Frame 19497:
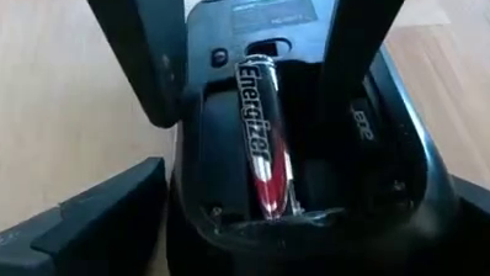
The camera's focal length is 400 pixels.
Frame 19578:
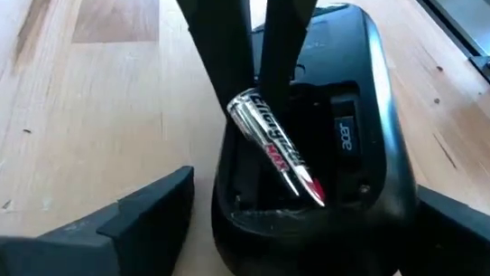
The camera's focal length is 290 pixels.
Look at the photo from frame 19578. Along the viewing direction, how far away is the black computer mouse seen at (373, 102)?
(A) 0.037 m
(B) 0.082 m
(B)

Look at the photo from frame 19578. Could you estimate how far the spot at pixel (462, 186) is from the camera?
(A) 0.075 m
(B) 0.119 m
(B)

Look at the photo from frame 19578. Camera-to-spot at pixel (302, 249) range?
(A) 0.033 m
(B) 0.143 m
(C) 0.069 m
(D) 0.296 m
(C)

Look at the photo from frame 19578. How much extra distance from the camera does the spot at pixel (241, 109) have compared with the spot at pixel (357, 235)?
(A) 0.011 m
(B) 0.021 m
(B)

